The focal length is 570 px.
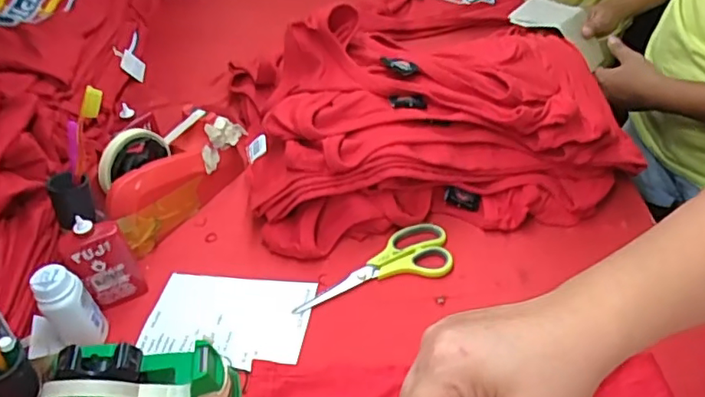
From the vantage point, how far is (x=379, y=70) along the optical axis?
26.93 inches

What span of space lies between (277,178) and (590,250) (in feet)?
1.167

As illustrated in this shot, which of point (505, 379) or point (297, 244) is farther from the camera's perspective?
point (297, 244)

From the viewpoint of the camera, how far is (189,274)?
640mm

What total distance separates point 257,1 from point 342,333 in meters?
0.924

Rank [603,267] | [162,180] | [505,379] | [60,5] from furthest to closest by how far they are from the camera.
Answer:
[60,5], [162,180], [603,267], [505,379]

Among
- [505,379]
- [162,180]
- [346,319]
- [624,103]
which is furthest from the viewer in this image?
[624,103]

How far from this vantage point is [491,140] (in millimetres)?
649

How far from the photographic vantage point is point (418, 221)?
64.9cm

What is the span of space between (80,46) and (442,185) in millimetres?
567

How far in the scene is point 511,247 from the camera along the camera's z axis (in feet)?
2.102

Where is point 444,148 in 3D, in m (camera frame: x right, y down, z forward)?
(0.103, -0.056, 0.642)

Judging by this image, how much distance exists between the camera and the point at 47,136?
2.122 ft

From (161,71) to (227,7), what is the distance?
0.763 ft

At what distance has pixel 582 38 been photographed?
2.750 feet

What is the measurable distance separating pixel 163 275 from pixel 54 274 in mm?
139

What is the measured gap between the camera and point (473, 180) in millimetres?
656

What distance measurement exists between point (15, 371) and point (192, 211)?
0.941 ft

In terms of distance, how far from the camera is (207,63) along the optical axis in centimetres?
101.3

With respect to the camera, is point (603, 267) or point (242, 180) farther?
point (242, 180)

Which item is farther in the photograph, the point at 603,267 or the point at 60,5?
the point at 60,5

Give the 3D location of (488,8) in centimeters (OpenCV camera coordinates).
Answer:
(24.0, -33.6, 101.3)

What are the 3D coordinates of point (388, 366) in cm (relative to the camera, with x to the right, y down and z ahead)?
(3.4, 15.9, 54.2)
